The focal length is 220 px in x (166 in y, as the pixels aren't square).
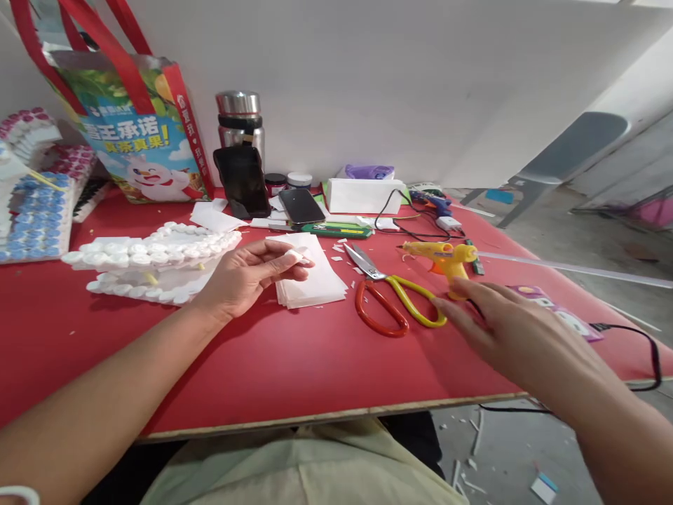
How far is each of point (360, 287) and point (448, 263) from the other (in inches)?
5.07

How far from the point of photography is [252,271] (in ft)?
0.681

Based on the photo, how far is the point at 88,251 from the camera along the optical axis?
18.4 centimetres

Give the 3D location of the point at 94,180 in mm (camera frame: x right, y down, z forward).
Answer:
(-542, -216, 386)

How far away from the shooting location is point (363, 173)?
52.6cm

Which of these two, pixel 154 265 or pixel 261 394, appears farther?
pixel 154 265

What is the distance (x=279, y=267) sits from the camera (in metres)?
0.228

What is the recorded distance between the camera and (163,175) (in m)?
0.342

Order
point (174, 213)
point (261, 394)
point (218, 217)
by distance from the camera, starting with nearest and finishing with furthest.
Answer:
point (261, 394), point (218, 217), point (174, 213)

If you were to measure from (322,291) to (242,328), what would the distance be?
0.121m

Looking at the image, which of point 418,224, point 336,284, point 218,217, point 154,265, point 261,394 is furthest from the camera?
point 418,224

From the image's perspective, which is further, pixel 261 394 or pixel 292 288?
pixel 292 288

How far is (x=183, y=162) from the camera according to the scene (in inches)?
13.43

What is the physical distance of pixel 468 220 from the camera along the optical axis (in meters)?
0.548

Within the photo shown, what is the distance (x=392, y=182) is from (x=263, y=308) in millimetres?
434

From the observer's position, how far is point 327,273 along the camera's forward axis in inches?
13.11

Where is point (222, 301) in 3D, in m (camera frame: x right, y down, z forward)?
(-0.111, 0.064, 0.194)

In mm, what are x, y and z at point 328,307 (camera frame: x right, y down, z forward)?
(-12, 100, 304)

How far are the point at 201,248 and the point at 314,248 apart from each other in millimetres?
180

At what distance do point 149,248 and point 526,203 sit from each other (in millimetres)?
2356

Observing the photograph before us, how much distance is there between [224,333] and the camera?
0.795 ft

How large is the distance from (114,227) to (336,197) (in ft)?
1.483
